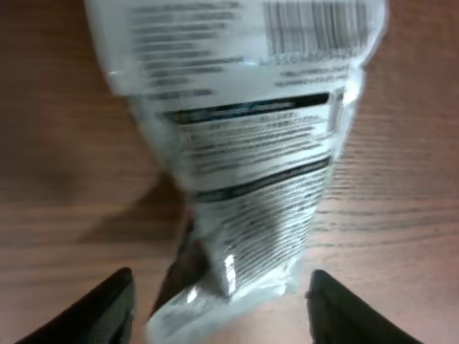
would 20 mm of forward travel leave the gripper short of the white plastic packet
no
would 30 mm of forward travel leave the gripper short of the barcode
no
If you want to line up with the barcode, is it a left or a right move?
right
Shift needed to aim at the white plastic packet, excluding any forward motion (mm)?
right by 4 mm, then up by 62 mm
